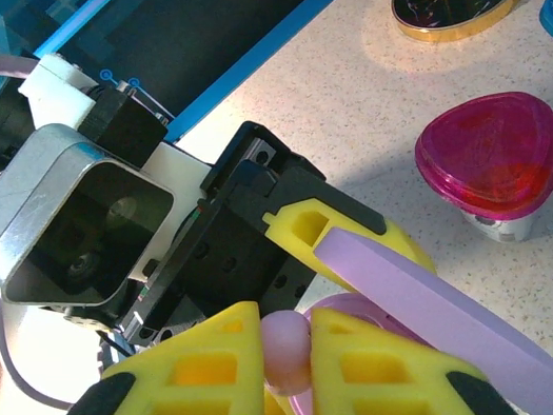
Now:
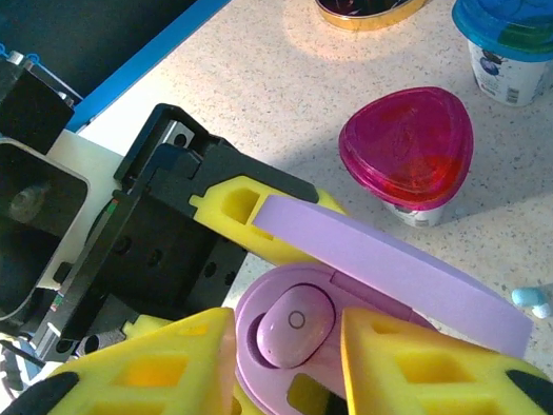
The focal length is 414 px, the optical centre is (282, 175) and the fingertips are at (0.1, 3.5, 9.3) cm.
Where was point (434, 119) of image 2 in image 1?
[518, 125]
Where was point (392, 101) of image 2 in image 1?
[471, 108]
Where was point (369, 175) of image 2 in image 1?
[447, 183]
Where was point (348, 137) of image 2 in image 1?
[424, 145]
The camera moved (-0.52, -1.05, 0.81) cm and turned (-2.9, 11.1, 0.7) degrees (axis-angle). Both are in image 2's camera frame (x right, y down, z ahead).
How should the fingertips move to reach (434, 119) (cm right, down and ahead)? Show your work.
In image 1: (518, 125)
Lens distortion: small
Corrected for the turn = (518, 125) rotated by (2.9, -11.1, -0.7) degrees = (422, 106)
Parallax in y = 106 − 119 = -13 px
Pixels from centre = 106 − 175 = -69 px
Depth = (focal length × move down − pixels from centre × move ahead) / parallax = (414 × (-1.05) − (-69) × 0.81) / (-13) = (-434.7 − (-55.89)) / (-13) = -378.81 / (-13) = 29.1 cm
Right of the camera = (x − centre x) × depth / focal length = (434 − 282) × 29.1 / 414 = 10.7 cm
Down from the camera = (y − centre y) × depth / focal length = (119 − 175) × 29.1 / 414 = -3.9 cm
From the fingertips = (right, down, depth) − fingertips = (10.7, -3.9, 29.1) − (0.1, 3.5, 9.3) = (10.6, -7.4, 19.8) cm
Between the fingers? no
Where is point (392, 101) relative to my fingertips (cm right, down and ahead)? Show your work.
In image 1: (471, 108)
Lens distortion: small, but the parallax is too slight for a reliable depth
Depth ≈ 31.1 cm
Right of the camera = (x − centre x) × depth / focal length = (392 − 282) × 31.1 / 414 = 8.3 cm
Down from the camera = (y − centre y) × depth / focal length = (101 − 175) × 31.1 / 414 = -5.6 cm
From the fingertips = (right, down, depth) − fingertips = (8.3, -5.6, 31.1) − (0.1, 3.5, 9.3) = (8.2, -9.1, 21.8) cm
Between the fingers? no
